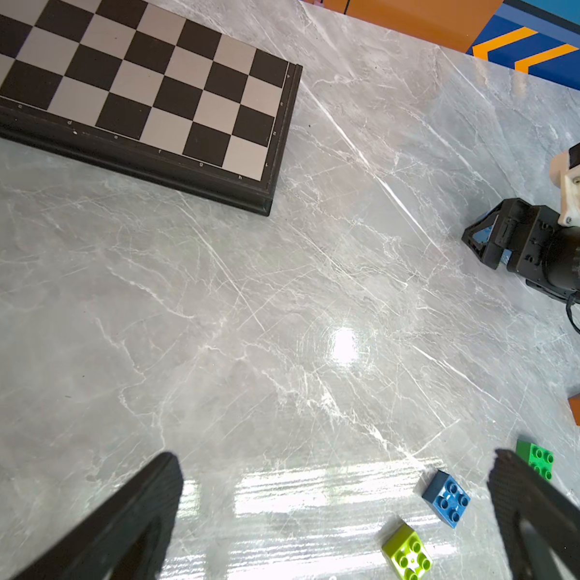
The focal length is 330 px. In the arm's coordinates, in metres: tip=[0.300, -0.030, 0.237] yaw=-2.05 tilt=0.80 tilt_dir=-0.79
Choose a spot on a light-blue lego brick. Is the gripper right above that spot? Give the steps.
Light-blue lego brick: pixel (446, 496)
Spot straight below the gripper: (264, 412)
Gap right in the image ≈ 0.176 m
Gap up in the image ≈ -0.075 m
Image right, in the arm's axes = (cos(yaw), sin(yaw)) = (cos(-2.05), sin(-2.05)) = (-0.461, -0.887)
Image up, in the arm's axes = (-sin(yaw), cos(yaw)) = (0.887, -0.461)
Move = gap right × image right + gap up × image up = 0.176 × (-0.461, -0.887) + (-0.075) × (0.887, -0.461) = (-0.148, -0.122) m
Goal = tip + move = (0.300, -0.030) + (-0.148, -0.122) = (0.152, -0.152) m
Distance to move = √((-0.148)² + (-0.122)²) = 0.192 m
Lined up (within 0.02 m)? 0.192 ≥ 0.02, so no
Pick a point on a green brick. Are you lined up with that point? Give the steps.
Green brick: pixel (539, 457)
Spot straight below the gripper: (264, 412)
Gap right in the image ≈ 0.297 m
Gap up in the image ≈ -0.049 m
Image right, in the arm's axes = (cos(yaw), sin(yaw)) = (cos(-2.05), sin(-2.05)) = (-0.461, -0.887)
Image up, in the arm's axes = (-sin(yaw), cos(yaw)) = (0.887, -0.461)
Move = gap right × image right + gap up × image up = 0.297 × (-0.461, -0.887) + (-0.049) × (0.887, -0.461) = (-0.180, -0.241) m
Goal = tip + move = (0.300, -0.030) + (-0.180, -0.241) = (0.120, -0.271) m
Distance to move = √((-0.180)² + (-0.241)²) = 0.301 m
Lined up (within 0.02 m)? 0.301 ≥ 0.02, so no
